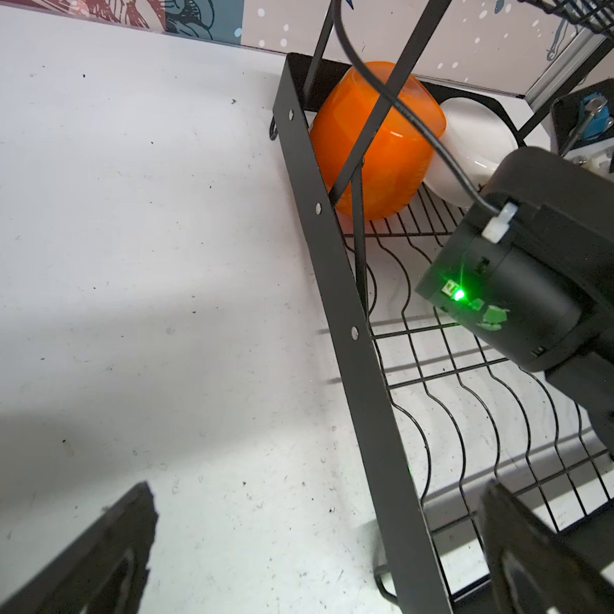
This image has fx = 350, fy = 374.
According to the wrist camera, the glossy orange round bowl near (400, 152) sits relative to the claw's center line at 6.4 cm up.
Lining my fingers up with the black rack near (428, 382) takes a sideways move of 9.8 cm to the right.
With the gripper as reference, the glossy orange round bowl near (400, 152) sits to the right.
